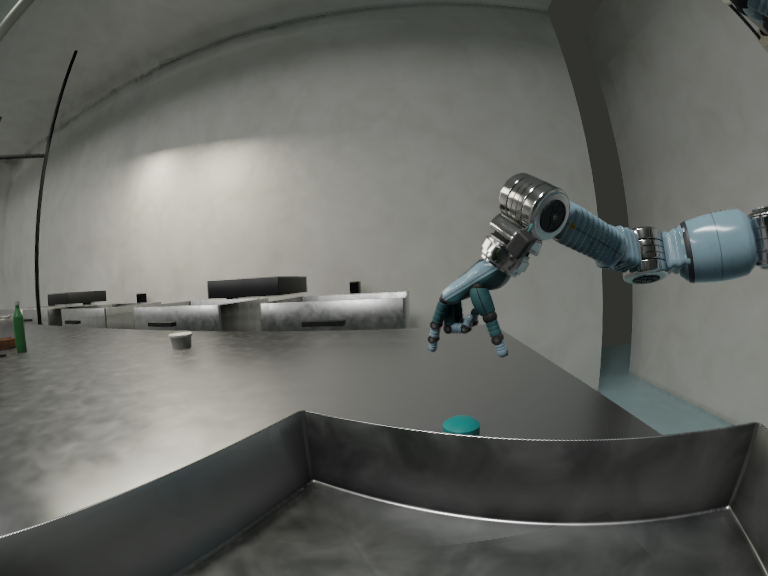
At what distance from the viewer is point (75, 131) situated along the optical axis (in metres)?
3.269

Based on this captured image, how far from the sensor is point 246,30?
285.4cm

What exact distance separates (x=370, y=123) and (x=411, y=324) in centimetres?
188.2

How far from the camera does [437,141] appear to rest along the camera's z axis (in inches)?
108.82

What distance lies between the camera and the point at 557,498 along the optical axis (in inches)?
8.97

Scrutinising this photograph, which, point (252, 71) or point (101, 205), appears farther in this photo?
point (101, 205)

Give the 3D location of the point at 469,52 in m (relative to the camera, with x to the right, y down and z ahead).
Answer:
(0.869, -2.393, 2.691)

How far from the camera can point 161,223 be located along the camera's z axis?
3077 mm

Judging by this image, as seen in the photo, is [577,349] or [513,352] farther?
[577,349]

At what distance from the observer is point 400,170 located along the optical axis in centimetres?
280.6

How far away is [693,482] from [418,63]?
3528 millimetres

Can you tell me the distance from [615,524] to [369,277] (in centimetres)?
270.6

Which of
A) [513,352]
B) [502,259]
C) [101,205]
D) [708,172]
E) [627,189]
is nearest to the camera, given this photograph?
[502,259]

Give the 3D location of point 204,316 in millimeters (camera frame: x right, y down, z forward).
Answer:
(-1200, 191, 1984)

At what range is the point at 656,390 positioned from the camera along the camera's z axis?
2.340 meters

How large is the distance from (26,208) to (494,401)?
7.769 metres

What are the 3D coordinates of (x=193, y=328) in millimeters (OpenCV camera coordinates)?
(-1305, 277, 1997)

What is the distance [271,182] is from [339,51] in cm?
158.7

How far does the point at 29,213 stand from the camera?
11.347 feet

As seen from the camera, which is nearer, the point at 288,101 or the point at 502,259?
the point at 502,259

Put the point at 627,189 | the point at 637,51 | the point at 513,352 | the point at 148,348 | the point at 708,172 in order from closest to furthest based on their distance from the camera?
the point at 513,352, the point at 148,348, the point at 708,172, the point at 637,51, the point at 627,189

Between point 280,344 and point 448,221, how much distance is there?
196.8 cm

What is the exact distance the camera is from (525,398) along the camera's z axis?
1.872 feet
